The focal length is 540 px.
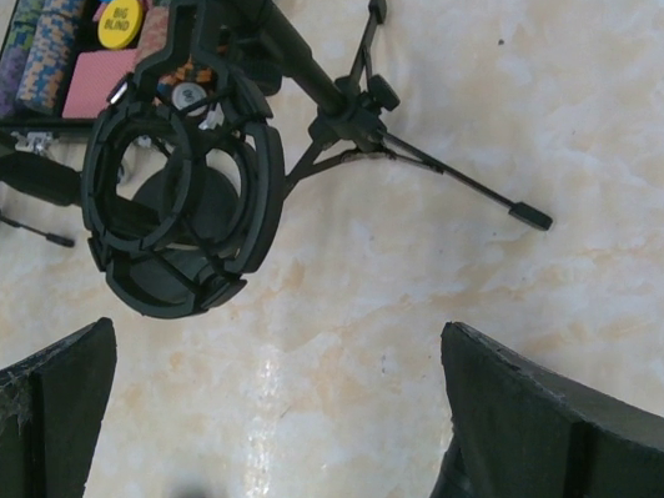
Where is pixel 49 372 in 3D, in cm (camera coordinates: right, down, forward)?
(-5.6, 2.4, 10.2)

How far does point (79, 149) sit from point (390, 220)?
31.6 centimetres

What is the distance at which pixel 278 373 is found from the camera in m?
0.35

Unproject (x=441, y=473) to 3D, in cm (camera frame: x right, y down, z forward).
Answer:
(5.4, 11.2, 27.0)

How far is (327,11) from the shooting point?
1.328 ft

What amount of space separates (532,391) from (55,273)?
46.5 cm

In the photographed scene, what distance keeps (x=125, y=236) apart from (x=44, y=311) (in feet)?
1.11

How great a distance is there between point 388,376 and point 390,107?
155 mm

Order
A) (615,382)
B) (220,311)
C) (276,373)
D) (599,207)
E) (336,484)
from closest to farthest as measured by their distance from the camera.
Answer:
(615,382) → (599,207) → (336,484) → (276,373) → (220,311)

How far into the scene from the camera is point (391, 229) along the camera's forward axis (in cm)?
34.4

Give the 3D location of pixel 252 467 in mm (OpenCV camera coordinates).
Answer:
(-52, 142, 345)

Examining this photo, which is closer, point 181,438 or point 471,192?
point 471,192

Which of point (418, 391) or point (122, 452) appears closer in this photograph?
point (418, 391)

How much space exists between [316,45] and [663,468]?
384 millimetres

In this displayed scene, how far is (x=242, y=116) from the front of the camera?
177 millimetres

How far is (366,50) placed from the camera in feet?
1.11

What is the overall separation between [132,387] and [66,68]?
0.992ft

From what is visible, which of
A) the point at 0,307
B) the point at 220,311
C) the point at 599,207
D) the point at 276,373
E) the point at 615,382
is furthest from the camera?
the point at 0,307

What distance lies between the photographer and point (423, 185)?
342mm

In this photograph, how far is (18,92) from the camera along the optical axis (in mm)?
473

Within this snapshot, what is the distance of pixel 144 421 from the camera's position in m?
0.39

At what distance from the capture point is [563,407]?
89 millimetres

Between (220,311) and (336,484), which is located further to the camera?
(220,311)
